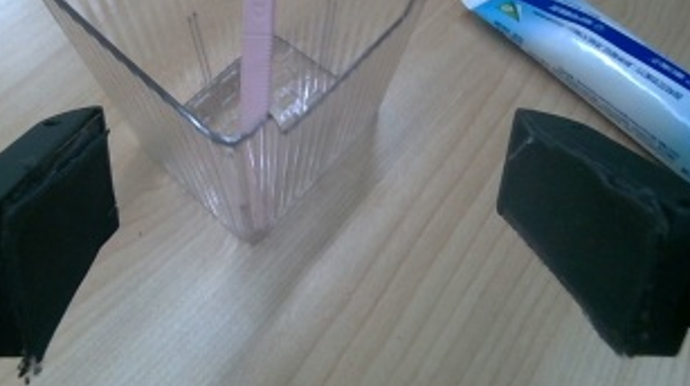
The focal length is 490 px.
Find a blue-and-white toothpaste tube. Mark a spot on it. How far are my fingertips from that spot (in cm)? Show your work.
Where the fingertips would meet: at (320, 150), depth ≈ 11.2 cm
Blue-and-white toothpaste tube: at (670, 113), depth ≈ 21.8 cm
Ahead = object depth − fingertip depth = 21.8 − 11.2 = 10.6 cm
Right of the fingertips ≈ 16.8 cm
Down from the fingertips ≈ -1.5 cm
Distance = √(ahead² + right² + down²) = √(10.6² + 16.8² + (-1.5)²) = 19.9 cm
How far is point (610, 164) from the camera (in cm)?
7.5
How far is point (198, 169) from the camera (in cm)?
17.4
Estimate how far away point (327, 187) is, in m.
0.23
